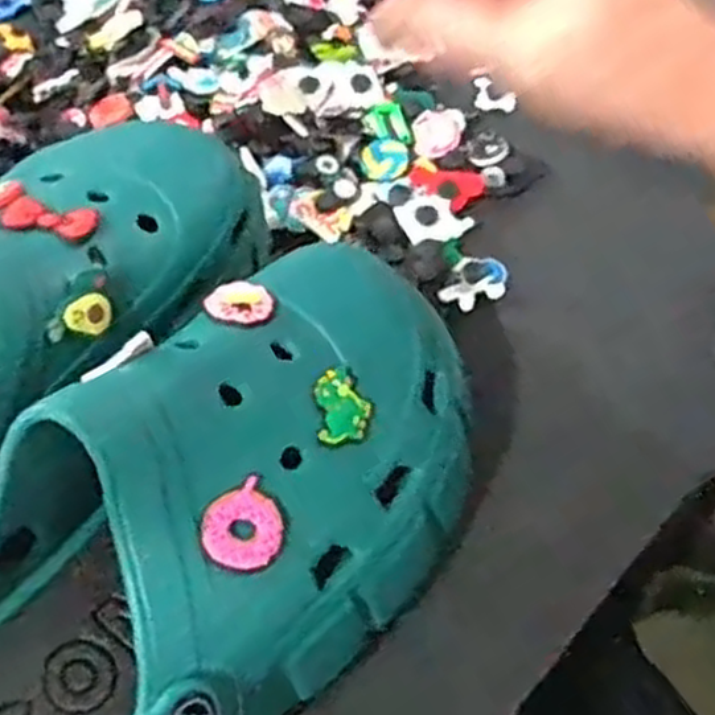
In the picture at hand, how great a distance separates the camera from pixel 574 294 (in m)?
0.510

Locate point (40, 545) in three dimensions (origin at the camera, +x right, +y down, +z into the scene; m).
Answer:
(-0.106, 0.062, 0.332)

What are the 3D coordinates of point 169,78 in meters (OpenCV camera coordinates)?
(-0.104, -0.156, 0.524)

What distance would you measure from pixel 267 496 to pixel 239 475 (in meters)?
0.012

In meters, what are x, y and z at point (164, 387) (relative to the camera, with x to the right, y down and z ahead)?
(-0.064, 0.009, 0.322)

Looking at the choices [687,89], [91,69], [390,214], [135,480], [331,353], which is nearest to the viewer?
[687,89]

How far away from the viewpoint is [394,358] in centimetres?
35.5

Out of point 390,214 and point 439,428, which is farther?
point 390,214

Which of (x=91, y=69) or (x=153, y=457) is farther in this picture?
(x=91, y=69)

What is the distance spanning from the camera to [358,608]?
0.341 m

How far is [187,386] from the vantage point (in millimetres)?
325

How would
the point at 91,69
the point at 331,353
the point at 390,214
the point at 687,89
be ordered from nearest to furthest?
the point at 687,89 → the point at 331,353 → the point at 390,214 → the point at 91,69

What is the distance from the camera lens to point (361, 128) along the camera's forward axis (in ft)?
1.670

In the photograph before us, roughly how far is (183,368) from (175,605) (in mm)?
76

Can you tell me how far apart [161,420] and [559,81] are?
0.553 feet

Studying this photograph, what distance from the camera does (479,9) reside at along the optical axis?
0.290 m

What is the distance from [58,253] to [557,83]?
186 millimetres

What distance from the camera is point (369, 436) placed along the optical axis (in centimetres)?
34.2

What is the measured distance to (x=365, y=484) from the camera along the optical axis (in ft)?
1.116

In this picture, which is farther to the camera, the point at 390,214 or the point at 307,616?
the point at 390,214

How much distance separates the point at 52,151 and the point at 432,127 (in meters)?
0.198

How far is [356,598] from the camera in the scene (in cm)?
34.0

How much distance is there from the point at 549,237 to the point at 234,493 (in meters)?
0.253
